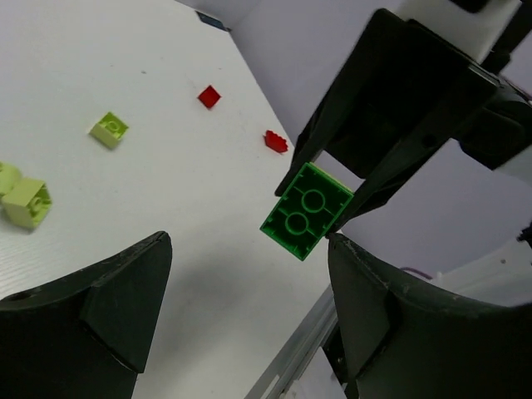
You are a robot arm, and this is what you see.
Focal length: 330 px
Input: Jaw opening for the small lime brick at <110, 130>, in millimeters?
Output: 32 mm
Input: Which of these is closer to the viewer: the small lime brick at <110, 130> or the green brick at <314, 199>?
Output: the green brick
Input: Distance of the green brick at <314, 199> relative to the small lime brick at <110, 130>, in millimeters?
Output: 316 mm
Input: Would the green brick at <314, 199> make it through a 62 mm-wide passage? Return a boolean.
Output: true
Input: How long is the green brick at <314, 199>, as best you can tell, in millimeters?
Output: 47 mm
